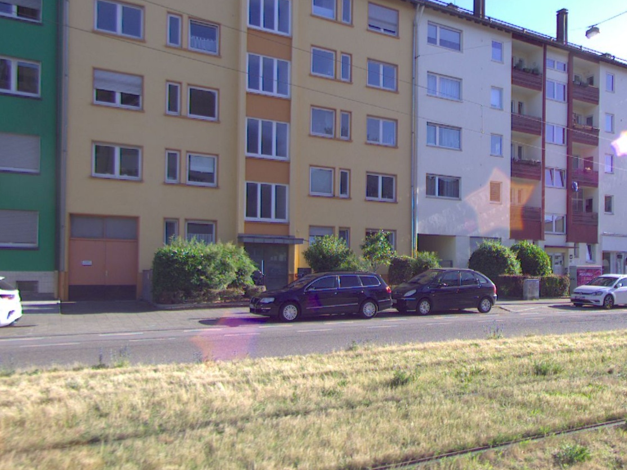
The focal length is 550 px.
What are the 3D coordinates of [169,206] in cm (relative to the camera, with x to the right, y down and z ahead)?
(-609, -117, 2509)

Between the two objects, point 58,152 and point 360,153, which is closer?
point 58,152

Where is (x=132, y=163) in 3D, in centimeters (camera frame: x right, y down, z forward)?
(-879, -335, 2911)

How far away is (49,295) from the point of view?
2281 cm

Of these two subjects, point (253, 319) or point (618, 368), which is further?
point (253, 319)

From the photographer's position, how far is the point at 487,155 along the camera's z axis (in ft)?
106

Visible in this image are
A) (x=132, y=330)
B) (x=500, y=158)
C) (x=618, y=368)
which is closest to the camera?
(x=618, y=368)

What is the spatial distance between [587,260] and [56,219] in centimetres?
3093

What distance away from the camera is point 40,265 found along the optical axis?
23.2 m

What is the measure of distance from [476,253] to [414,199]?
4.38 m

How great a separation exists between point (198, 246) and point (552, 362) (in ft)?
53.9

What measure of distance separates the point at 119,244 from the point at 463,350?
19329 millimetres

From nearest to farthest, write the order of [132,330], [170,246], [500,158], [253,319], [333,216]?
[132,330], [253,319], [170,246], [333,216], [500,158]

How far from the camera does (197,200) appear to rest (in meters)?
25.6

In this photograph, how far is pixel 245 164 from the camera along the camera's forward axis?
85.9 ft

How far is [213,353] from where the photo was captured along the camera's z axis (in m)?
8.81

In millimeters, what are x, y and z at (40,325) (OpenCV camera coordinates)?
(-6808, 2220, 15058)

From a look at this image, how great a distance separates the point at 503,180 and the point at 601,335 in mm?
24590

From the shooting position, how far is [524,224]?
3337cm

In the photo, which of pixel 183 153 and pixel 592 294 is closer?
pixel 592 294

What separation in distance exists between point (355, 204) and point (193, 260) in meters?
10.6

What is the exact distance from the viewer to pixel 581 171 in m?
35.5

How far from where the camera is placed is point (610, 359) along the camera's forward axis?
706cm
